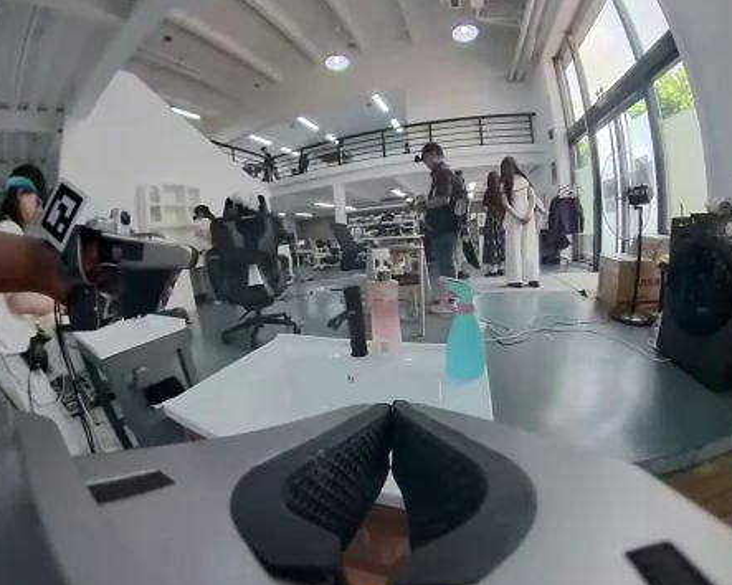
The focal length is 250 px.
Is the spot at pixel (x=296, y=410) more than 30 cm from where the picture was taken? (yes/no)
yes
